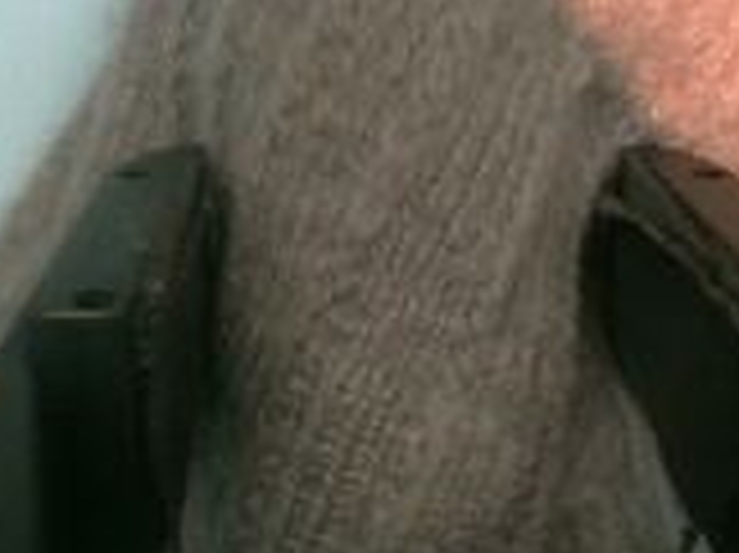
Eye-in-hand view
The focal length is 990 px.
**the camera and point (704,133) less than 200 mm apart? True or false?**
True

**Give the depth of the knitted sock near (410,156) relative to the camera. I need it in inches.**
3.8 in

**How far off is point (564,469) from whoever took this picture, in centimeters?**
9.4 cm

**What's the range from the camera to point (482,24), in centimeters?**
10.0 cm

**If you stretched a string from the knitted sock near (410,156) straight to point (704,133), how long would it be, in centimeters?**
3.0 cm

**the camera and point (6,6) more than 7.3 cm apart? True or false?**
True

